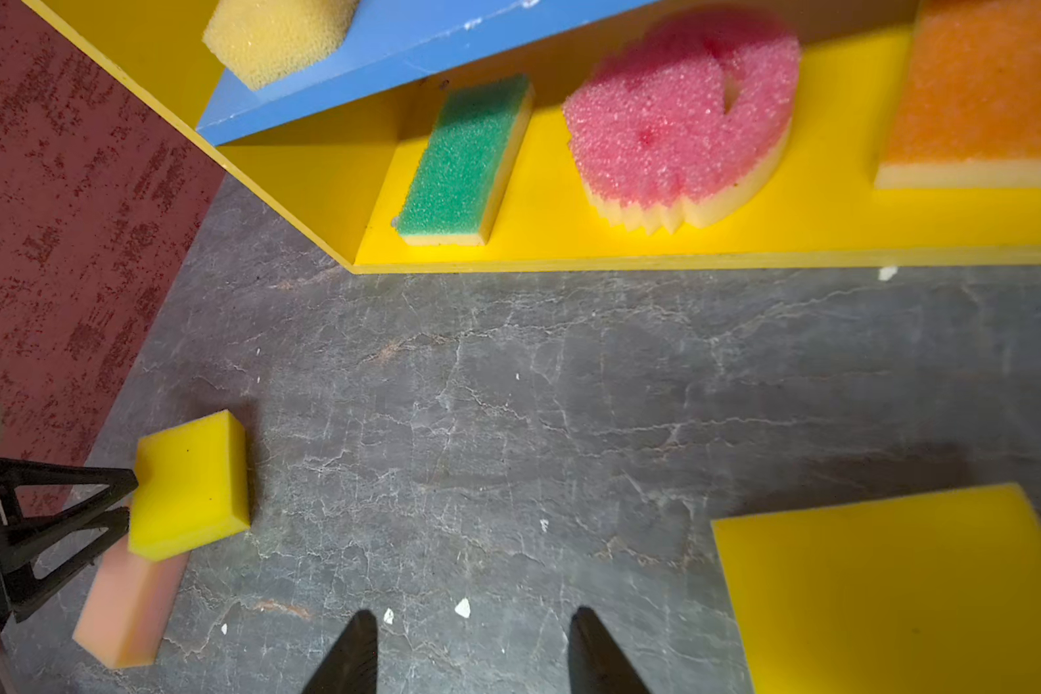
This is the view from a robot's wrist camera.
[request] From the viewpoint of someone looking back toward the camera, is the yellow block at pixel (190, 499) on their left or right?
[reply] right
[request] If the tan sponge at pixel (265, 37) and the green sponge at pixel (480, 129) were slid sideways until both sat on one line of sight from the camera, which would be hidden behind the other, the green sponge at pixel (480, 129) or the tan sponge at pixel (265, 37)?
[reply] the green sponge
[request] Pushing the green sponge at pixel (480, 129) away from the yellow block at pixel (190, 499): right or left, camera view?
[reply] right
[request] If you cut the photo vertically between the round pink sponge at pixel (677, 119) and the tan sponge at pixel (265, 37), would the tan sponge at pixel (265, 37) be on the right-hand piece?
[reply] no
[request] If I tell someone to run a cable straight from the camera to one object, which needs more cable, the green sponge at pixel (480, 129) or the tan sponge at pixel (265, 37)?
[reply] the green sponge
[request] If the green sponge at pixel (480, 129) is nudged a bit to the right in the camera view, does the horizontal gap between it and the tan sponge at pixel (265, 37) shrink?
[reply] no
